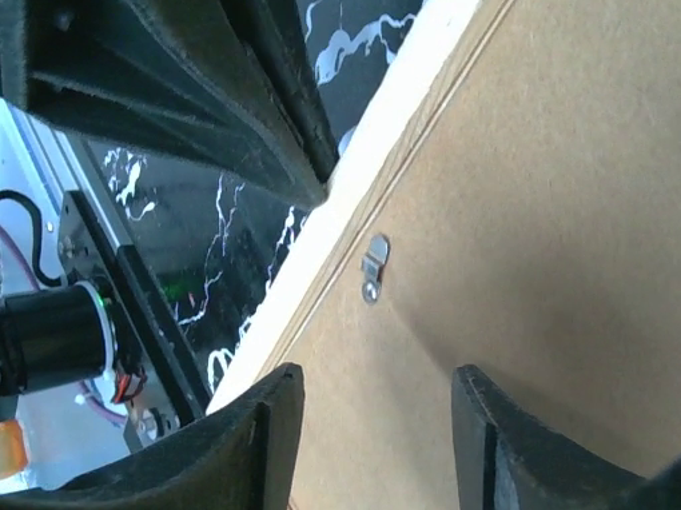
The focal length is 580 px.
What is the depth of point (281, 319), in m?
0.212
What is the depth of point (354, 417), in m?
0.203
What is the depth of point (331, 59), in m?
0.193
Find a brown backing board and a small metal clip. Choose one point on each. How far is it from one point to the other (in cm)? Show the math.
Brown backing board: at (672, 214), depth ≈ 11.7 cm
Small metal clip: at (373, 262), depth ≈ 17.8 cm
Offset in the image plane ≈ 6.4 cm
Depth offset = 17.8 - 11.7 = 6.1 cm
Straight-line distance = √(offset in the image plane² + depth offset²) = √(6.4² + 6.1²) = 8.8 cm
